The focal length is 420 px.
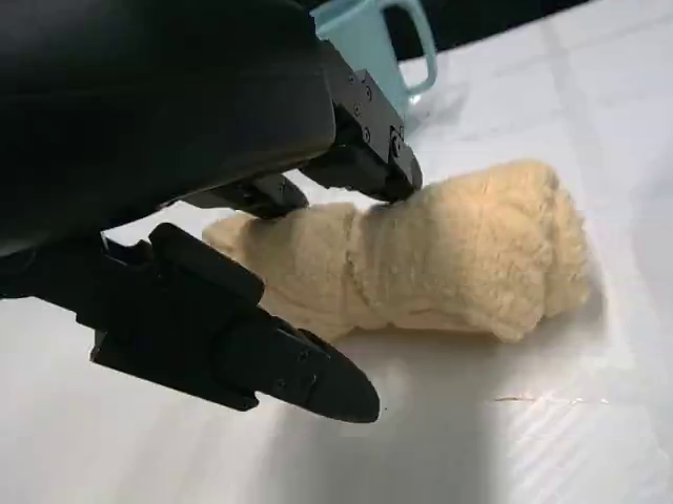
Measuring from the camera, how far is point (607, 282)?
16.2 centimetres

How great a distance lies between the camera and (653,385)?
0.129 m

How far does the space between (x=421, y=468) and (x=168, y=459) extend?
125 millimetres

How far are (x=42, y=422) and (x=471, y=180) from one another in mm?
303

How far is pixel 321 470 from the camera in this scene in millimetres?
158

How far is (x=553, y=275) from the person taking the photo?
0.140 m

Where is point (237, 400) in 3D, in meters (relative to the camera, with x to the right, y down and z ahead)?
(-0.024, 0.034, 0.094)

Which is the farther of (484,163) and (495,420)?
(484,163)

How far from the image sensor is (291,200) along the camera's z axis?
0.166 metres

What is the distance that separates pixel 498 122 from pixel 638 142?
9.2 centimetres

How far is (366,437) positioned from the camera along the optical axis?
0.527ft

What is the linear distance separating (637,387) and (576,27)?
0.322 metres

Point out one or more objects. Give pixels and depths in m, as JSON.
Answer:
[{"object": "towel", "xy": [463, 264], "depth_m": 0.135}]

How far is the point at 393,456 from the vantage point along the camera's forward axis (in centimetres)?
15.0

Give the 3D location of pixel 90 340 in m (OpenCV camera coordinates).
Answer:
(-0.194, 0.068, 0.318)

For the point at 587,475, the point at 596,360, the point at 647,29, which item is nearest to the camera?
the point at 587,475

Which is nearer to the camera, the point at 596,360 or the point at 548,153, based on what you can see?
the point at 596,360

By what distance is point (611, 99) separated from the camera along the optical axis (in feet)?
0.809
